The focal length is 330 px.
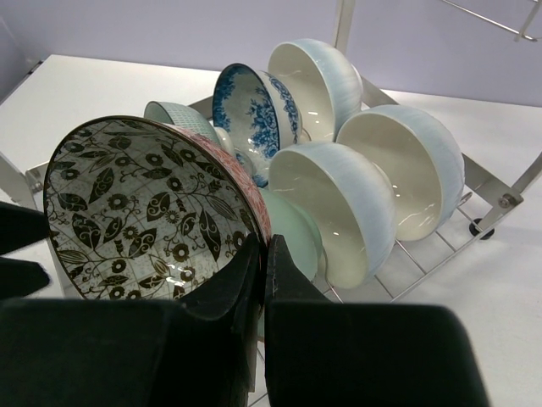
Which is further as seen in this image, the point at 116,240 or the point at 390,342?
the point at 116,240

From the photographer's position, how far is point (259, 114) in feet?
1.183

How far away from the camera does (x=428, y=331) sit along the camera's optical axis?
33 millimetres

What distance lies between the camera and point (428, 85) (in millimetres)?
492

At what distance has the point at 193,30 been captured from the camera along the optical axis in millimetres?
484

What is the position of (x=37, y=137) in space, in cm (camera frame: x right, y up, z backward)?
(-31.9, 8.5, -43.8)

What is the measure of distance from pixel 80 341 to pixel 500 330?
1.204ft

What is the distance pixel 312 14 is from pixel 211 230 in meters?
0.375

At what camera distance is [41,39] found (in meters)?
0.539

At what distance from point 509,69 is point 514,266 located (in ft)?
0.934

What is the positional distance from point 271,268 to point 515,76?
0.528 m

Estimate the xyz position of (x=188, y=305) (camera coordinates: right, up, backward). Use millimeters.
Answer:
(-19, -22, -72)

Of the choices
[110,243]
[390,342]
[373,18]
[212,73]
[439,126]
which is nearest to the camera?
[390,342]

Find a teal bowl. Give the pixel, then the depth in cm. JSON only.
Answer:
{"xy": [291, 229], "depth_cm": 21.1}

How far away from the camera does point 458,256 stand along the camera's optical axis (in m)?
0.346

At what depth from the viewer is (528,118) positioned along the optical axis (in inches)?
18.67

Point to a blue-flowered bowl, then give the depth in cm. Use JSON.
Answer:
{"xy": [250, 102], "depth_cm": 35.6}

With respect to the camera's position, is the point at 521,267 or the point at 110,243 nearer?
the point at 110,243

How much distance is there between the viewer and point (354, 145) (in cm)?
29.7
